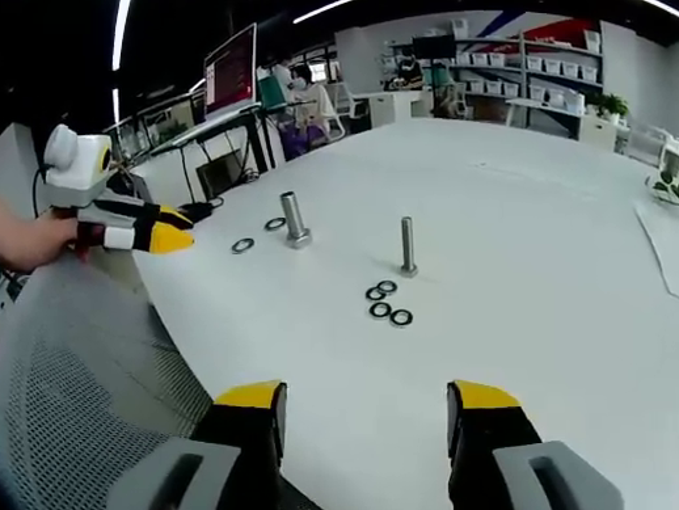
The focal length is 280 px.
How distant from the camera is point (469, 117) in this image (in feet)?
13.996

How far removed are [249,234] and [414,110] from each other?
12.731 feet

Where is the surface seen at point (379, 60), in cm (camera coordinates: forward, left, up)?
(475.1, -77.9, 410.1)

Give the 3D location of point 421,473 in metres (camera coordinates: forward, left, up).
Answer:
(0.120, -0.047, -0.129)

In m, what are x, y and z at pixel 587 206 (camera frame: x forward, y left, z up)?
(0.316, -0.409, 0.086)

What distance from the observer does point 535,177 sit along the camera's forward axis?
0.426 meters

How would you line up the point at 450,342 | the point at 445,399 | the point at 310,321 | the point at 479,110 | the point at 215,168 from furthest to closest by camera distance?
the point at 479,110 > the point at 215,168 > the point at 310,321 > the point at 450,342 > the point at 445,399

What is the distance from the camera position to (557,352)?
158 mm

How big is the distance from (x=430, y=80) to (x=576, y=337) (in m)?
4.350

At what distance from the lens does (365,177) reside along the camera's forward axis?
518 mm

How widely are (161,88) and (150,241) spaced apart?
5.840 m

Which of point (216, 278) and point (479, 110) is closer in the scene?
point (216, 278)

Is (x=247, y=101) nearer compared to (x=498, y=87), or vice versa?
(x=247, y=101)

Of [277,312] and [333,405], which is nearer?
[333,405]

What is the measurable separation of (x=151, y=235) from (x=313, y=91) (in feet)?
8.849

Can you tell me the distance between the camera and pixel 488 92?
3958 mm

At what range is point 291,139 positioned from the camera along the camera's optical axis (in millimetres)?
2393

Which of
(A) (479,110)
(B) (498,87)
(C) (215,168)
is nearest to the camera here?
(C) (215,168)

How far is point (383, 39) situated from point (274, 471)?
6422mm

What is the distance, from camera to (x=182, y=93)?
13.487 ft

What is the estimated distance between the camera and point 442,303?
0.229m

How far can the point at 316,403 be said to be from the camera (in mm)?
175

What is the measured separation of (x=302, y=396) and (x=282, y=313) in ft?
0.301
